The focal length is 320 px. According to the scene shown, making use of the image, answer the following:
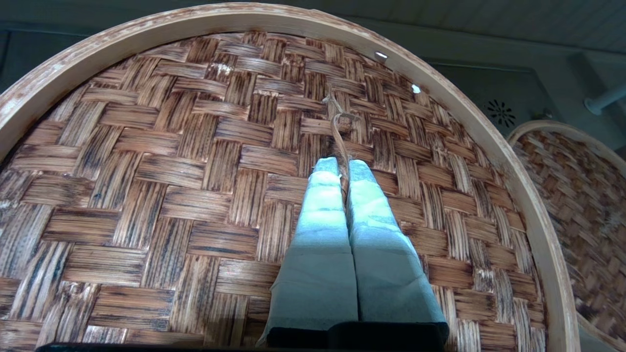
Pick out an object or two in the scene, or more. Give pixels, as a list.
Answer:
- weave (186, 171)

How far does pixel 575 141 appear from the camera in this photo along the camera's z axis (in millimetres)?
404
